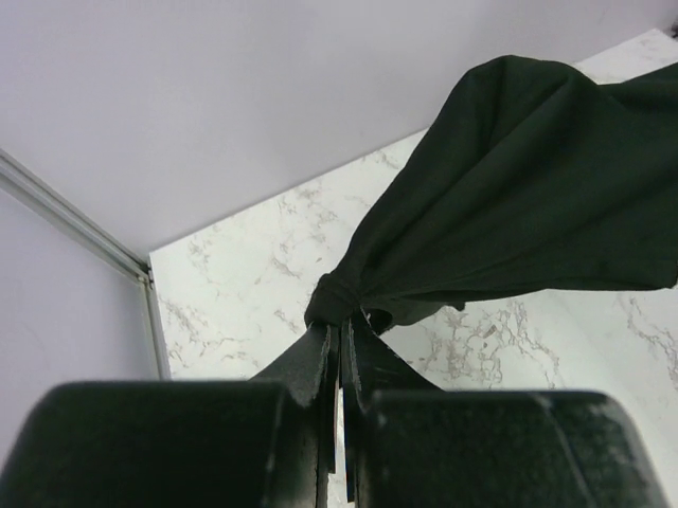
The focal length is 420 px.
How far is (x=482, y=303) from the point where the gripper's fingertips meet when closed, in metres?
0.518

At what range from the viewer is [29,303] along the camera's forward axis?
51.0 cm

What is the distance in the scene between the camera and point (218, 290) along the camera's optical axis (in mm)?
715

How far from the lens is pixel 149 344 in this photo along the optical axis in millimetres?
718

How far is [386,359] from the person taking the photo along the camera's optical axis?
0.092 metres

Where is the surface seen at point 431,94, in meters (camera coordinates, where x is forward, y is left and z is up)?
(0.754, -0.158, 0.293)

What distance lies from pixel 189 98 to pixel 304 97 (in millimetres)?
175

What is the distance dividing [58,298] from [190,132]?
30.0cm

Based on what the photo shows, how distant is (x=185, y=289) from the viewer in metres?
0.729

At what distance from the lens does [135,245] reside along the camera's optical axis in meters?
0.768

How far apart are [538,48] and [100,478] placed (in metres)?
0.915

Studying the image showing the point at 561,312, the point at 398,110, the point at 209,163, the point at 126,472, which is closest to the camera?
the point at 126,472

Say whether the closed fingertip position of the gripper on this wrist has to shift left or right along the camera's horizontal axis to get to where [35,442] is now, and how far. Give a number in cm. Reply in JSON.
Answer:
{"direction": "left", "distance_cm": 2.2}

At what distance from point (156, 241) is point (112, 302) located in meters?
0.141

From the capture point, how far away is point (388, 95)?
2.358ft

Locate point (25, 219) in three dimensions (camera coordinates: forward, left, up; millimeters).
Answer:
(569, 442, 50)

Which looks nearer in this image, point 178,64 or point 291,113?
point 178,64

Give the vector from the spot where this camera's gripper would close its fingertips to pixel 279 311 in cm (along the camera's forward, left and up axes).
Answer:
(52.6, 10.5, -7.3)

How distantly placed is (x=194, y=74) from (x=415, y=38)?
34.2cm

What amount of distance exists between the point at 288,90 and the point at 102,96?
256 mm

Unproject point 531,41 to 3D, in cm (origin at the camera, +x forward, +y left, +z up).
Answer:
(74.3, -33.6, 38.7)

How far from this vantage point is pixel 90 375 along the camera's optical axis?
560mm

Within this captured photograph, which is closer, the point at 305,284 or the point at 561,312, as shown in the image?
the point at 561,312

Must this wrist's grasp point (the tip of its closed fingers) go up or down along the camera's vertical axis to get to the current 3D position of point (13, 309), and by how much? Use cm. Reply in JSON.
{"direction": "down", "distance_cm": 4.5}

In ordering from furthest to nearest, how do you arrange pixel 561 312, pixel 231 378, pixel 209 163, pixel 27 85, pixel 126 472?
pixel 209 163 > pixel 231 378 > pixel 561 312 > pixel 27 85 > pixel 126 472

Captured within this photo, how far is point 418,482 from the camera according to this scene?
0.029 m

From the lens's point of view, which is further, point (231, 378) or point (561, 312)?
point (231, 378)
